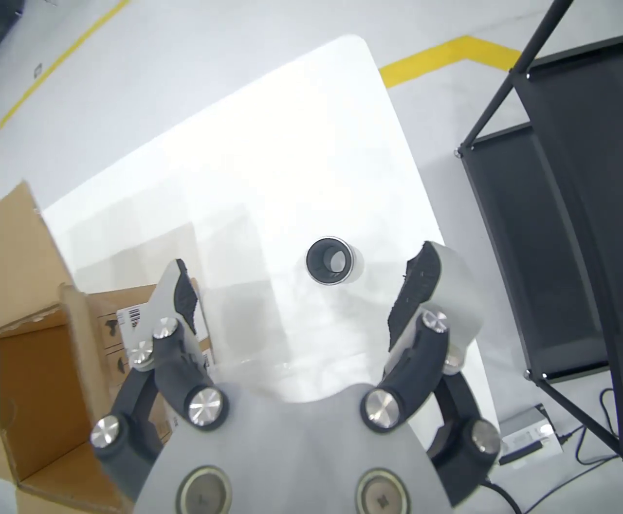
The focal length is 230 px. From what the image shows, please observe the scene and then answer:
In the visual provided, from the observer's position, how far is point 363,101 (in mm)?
302

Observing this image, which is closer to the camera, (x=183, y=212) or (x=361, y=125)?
(x=361, y=125)

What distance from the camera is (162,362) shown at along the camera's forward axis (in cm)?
7.1

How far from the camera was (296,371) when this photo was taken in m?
0.326

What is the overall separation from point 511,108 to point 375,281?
97.4cm

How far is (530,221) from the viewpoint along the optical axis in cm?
69.0

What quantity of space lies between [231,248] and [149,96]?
5.020ft

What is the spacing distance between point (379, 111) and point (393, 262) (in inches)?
7.87

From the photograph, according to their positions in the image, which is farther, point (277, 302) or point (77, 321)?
point (277, 302)

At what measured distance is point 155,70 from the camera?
130.4cm

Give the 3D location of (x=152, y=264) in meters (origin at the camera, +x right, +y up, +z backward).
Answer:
(-0.261, -0.024, -0.399)

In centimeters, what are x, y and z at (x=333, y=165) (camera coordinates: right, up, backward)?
(4.2, 11.7, -31.4)

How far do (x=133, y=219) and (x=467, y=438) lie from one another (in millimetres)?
513

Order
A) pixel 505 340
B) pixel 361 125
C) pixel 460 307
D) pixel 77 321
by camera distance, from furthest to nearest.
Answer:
pixel 505 340
pixel 361 125
pixel 77 321
pixel 460 307

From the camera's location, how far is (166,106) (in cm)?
125.2

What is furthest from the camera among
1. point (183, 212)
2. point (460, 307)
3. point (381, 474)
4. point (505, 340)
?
point (505, 340)

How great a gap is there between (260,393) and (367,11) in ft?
4.747

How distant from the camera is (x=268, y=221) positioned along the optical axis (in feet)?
1.118

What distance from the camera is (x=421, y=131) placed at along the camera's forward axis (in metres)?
0.852

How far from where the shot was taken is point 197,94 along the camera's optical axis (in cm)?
118.9

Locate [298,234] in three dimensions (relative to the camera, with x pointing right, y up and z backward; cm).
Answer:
(-0.7, 2.2, -32.8)

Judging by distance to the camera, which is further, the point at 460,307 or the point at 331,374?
the point at 331,374

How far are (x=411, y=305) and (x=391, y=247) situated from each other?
0.222 m
